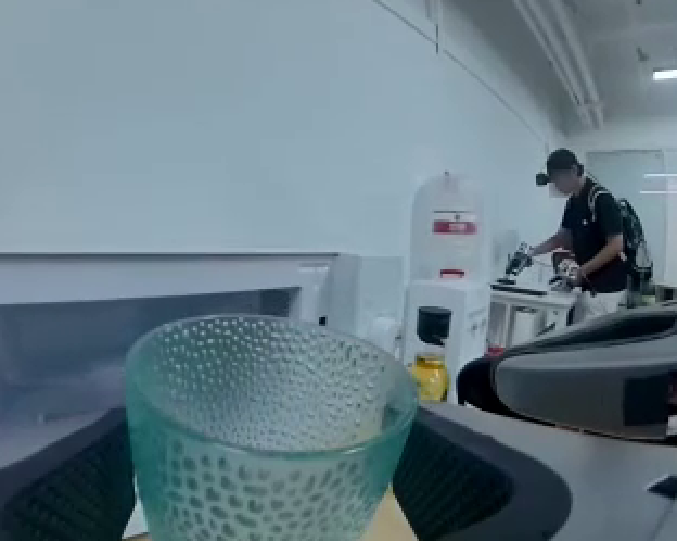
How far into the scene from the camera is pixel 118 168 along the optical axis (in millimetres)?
657

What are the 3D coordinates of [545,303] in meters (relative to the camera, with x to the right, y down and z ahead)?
(1.181, 0.190, 1.803)

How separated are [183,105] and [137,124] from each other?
14.4 centimetres

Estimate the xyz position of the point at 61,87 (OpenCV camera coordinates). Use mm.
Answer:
(-628, -435, 524)

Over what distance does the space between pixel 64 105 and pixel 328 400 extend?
873 millimetres

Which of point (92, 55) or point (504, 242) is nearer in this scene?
point (92, 55)

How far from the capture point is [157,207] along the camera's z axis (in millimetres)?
743

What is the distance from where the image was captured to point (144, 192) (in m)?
0.71

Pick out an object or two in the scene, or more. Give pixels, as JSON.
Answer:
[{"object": "pale green dimpled glass cup", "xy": [261, 463]}]

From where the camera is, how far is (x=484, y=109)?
2166 mm

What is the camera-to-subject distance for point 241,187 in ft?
3.01

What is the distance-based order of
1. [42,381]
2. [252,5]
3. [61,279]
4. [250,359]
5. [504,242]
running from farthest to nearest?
[504,242]
[252,5]
[42,381]
[61,279]
[250,359]

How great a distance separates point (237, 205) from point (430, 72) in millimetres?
1400

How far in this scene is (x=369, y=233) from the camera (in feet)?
4.44

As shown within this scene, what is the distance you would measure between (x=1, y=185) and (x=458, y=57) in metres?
2.39

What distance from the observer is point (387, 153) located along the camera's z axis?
54.92 inches

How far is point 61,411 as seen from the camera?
28.0 cm

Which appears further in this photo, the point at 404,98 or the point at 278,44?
the point at 404,98
